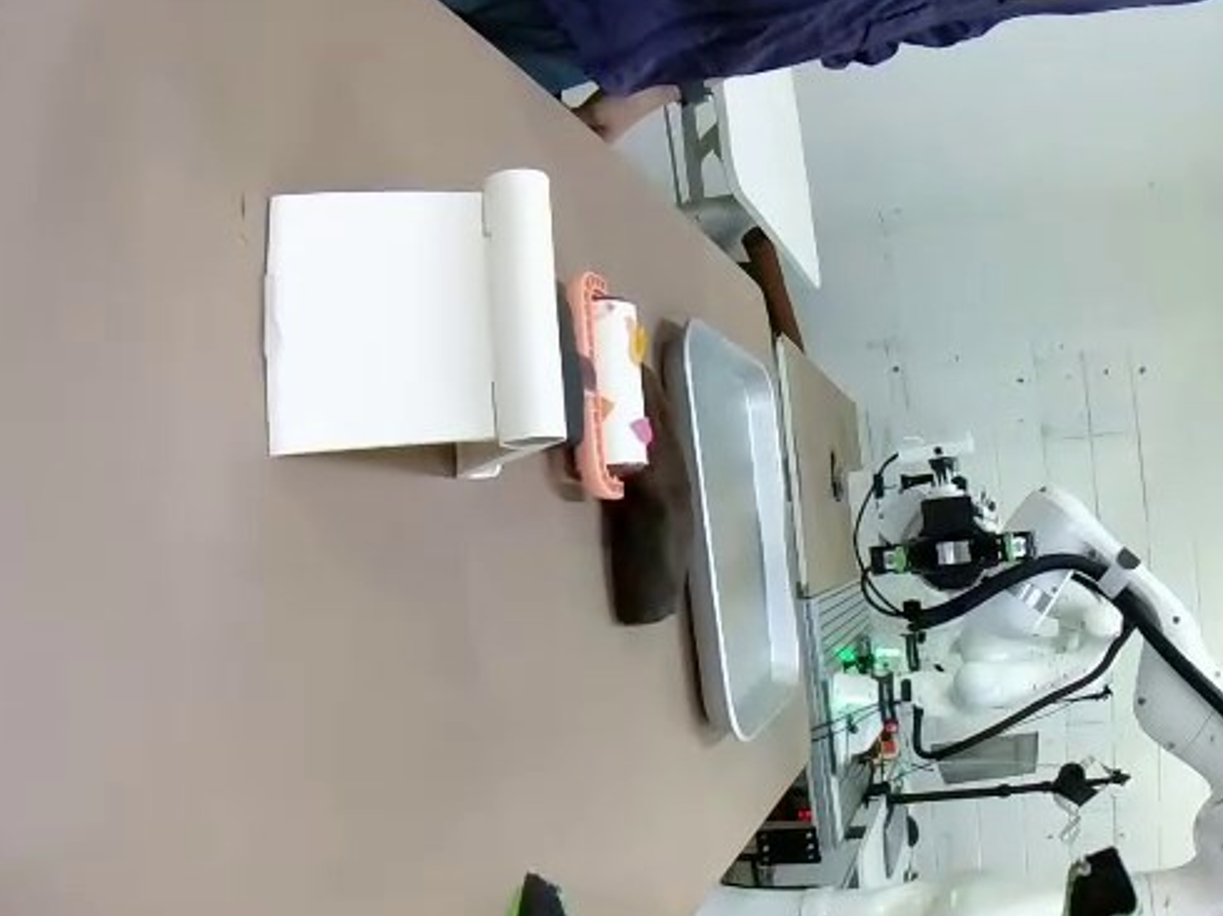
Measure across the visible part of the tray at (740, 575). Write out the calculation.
Physical size ≈ 37.0 cm
Edge pixels: (716, 331), (758, 733)
Size in pixels = sqrt((758 - 716)^2 + (733 - 331)^2) = 404 px
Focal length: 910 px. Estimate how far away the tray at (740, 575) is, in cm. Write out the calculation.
Depth = focal length * physical size / size in pixels = 910 * 37.0 / 404 = 83.3 cm
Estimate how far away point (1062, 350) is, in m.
3.636
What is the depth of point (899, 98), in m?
2.899
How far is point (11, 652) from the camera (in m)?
0.185
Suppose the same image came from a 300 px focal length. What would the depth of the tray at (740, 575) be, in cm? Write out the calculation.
Depth = focal length * physical size / size in pixels = 300 * 37.0 / 404 = 27.5 cm
